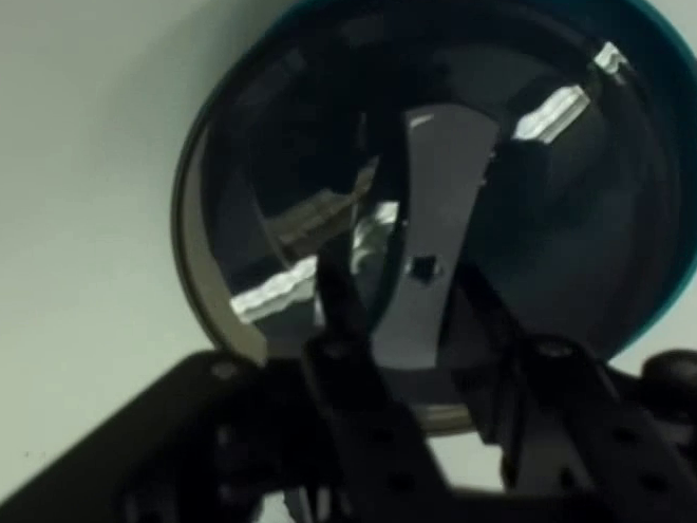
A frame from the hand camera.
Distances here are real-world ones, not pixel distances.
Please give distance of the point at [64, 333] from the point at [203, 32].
Somewhere around 10.3 centimeters.
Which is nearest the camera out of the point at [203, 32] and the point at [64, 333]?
The point at [203, 32], by the look of it.
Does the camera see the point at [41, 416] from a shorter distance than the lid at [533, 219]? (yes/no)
no
